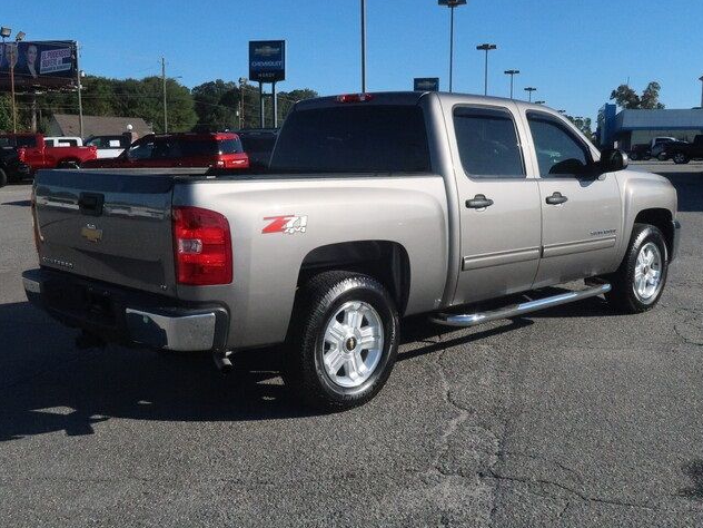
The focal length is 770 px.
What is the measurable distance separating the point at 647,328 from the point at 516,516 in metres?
3.84

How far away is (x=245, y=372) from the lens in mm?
5544

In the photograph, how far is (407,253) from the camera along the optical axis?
16.0 ft

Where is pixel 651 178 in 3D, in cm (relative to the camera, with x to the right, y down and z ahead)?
(278, -79, 717)

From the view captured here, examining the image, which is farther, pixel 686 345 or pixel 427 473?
pixel 686 345

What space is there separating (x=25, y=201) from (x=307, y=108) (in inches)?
665

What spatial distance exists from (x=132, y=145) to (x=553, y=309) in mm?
14287

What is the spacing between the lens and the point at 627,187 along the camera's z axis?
22.2 feet

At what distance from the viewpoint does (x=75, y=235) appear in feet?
15.5

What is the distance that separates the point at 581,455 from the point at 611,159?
306cm

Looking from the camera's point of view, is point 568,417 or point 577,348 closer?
point 568,417

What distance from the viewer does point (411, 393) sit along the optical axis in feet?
16.6

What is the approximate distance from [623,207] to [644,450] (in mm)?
3074

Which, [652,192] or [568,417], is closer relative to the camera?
[568,417]

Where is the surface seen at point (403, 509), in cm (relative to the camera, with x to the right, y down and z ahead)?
(24, 111, 352)

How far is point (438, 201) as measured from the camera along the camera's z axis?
5.04m

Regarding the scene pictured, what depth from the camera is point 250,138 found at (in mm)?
23801

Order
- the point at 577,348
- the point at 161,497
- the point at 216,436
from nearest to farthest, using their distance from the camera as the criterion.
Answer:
the point at 161,497 < the point at 216,436 < the point at 577,348

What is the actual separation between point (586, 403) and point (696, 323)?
2.64 m

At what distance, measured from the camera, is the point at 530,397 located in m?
4.98

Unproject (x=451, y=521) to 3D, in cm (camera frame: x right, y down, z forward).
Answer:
(44, 114, 341)

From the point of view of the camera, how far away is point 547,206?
19.3ft

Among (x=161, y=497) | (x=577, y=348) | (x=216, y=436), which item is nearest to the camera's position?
(x=161, y=497)
